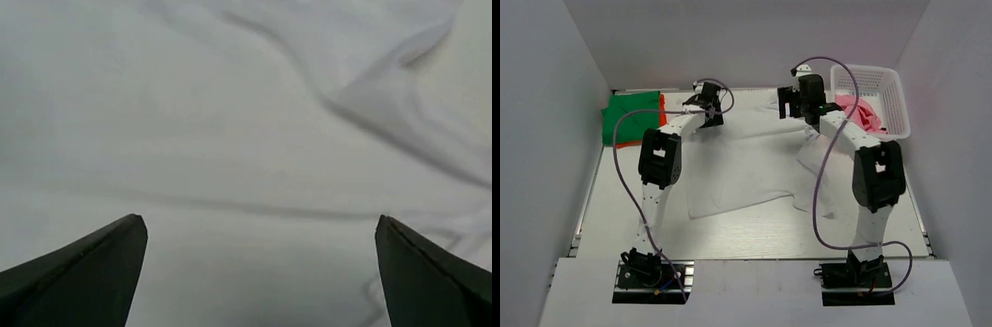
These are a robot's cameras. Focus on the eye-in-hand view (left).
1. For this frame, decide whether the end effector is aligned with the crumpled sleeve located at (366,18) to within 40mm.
No
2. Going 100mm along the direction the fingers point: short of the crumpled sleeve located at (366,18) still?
Yes
